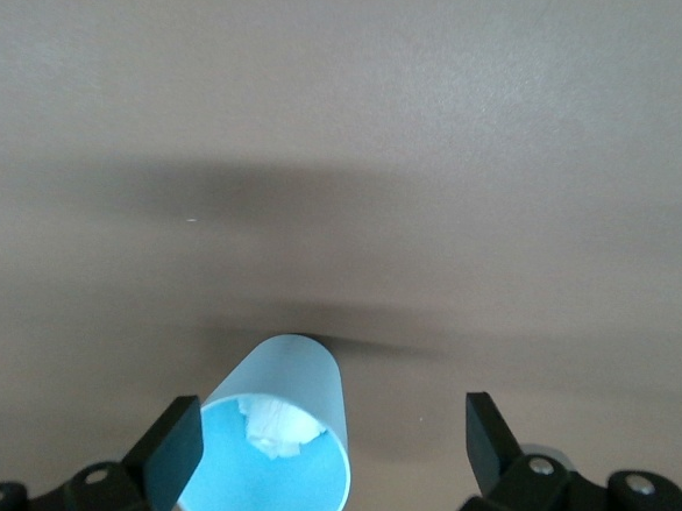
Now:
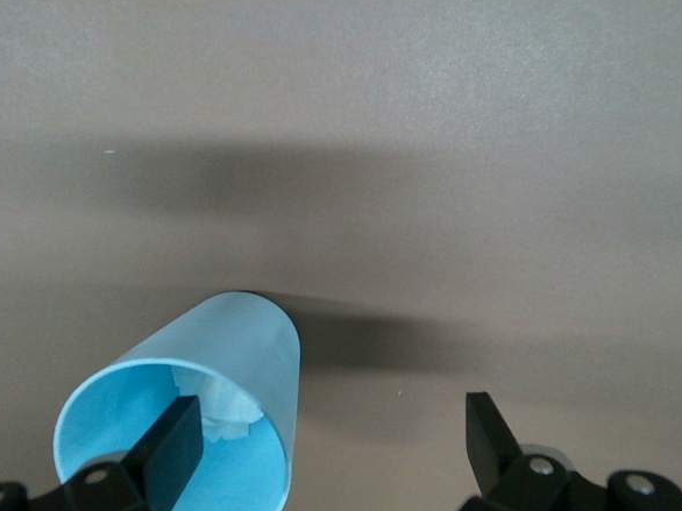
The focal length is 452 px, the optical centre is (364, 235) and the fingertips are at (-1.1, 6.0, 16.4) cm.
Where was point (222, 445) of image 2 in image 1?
[280, 462]
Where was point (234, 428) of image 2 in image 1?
[288, 447]
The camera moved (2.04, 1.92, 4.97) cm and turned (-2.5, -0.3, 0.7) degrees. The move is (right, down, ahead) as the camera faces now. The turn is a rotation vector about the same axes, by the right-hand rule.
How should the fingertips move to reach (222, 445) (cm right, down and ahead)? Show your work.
Match in image 1: (280, 462)
Lens distortion: small
With the camera's turn undone = (280, 462) rotated by (2.5, 0.3, -0.7) degrees = (287, 439)
Disparity in x = 287 - 222 = 65 px
Pixels from centre = 287 - 364 = -77 px
Depth = (focal length × move right - pixels from centre × move ahead) / disparity = (452 × 2.04 - (-77) × 4.97) / 65 = (922.08 - (-382.69)) / 65 = 1304.77 / 65 = 20.1 cm
Right of the camera = (x - centre x) × depth / focal length = (222 - 364) × 20.1 / 452 = -6.3 cm
Down from the camera = (y - centre y) × depth / focal length = (445 - 235) × 20.1 / 452 = 9.3 cm
Offset = (right, down, depth) - fingertips = (-6.3, 9.3, 20.1) - (-1.1, 6.0, 16.4) = (-5.2, 3.3, 3.7) cm
If I closed now, would that point be between the fingertips? no
